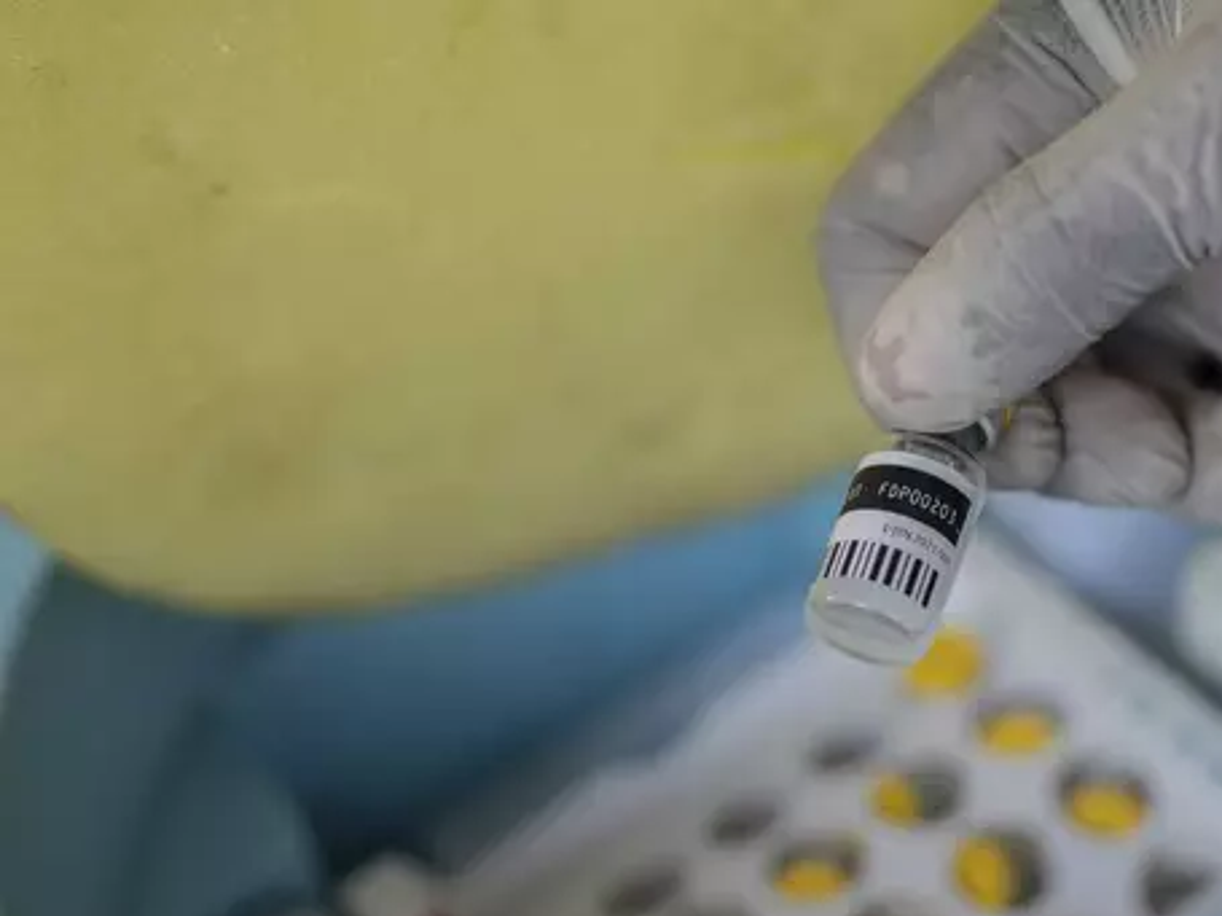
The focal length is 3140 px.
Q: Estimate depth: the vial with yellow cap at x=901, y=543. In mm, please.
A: 398 millimetres
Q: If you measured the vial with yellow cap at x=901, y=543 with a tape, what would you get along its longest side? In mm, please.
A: 36 millimetres
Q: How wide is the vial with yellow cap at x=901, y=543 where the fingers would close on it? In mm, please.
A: 16 millimetres
